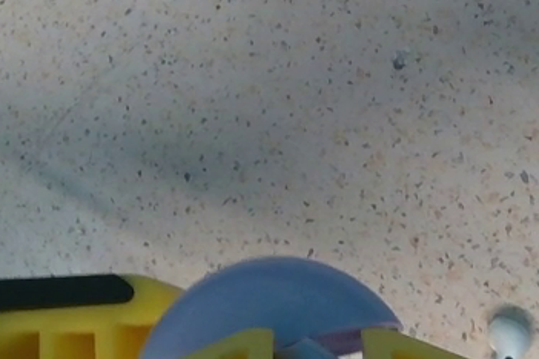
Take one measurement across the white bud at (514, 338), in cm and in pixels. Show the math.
True size ≈ 1.6 cm
Endpoints: (489, 338), (532, 338)
Size in the image = 532 - 489 = 43 px
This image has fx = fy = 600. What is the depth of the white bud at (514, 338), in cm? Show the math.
Depth = focal length · true size / size in the image = 600 · 1.6 / 43 = 22.3 cm
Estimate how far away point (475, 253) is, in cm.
24.5
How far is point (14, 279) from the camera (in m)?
0.113
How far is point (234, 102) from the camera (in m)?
0.291
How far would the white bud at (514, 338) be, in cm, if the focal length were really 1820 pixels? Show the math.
Depth = focal length · true size / size in the image = 1820 · 1.6 / 43 = 67.7 cm
